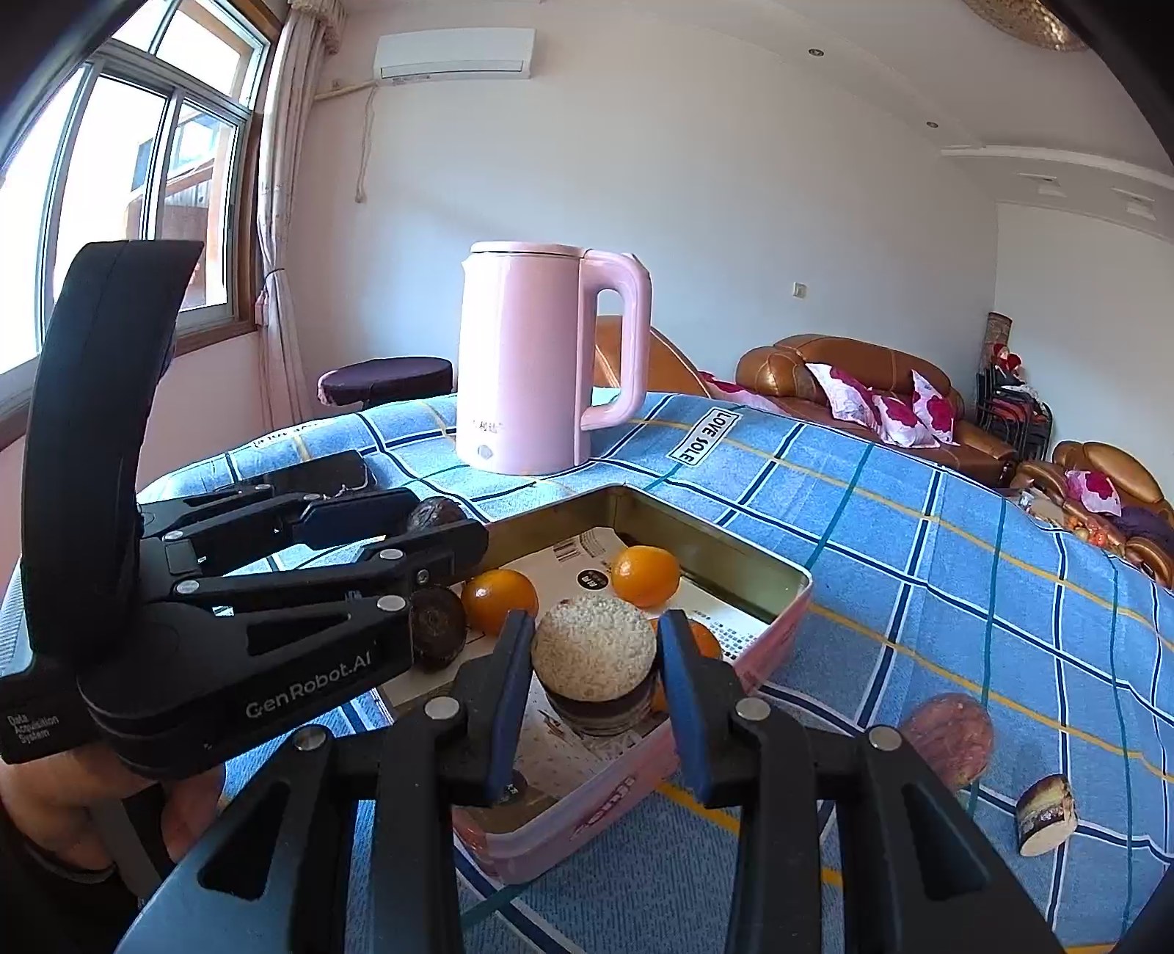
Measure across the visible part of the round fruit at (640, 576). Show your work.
Real size ≈ 3.8 cm
Endpoints: (611, 572), (679, 582)
Size in pixels = √((679 − 611)² + (582 − 572)²) = 69 px
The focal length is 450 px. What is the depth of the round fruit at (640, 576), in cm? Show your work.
Depth = focal length × real size ÷ size in pixels = 450 × 3.8 ÷ 69 = 24.8 cm
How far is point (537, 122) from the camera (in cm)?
165.0
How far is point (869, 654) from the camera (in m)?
0.22
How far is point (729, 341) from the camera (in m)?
2.39
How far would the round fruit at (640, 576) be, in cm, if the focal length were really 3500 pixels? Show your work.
Depth = focal length × real size ÷ size in pixels = 3500 × 3.8 ÷ 69 = 192.8 cm
